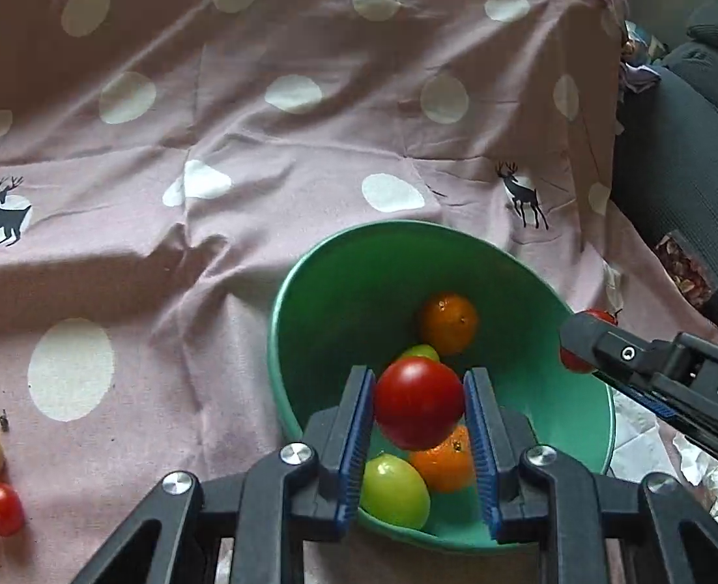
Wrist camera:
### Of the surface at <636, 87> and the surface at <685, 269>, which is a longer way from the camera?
surface at <636, 87>

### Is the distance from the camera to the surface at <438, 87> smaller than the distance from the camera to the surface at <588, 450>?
no

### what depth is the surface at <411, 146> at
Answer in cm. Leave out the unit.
46

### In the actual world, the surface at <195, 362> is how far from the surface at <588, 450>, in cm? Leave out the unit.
23

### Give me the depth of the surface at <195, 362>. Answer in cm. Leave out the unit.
22

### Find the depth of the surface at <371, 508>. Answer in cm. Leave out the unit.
18

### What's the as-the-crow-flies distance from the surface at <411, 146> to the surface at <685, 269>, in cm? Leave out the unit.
44

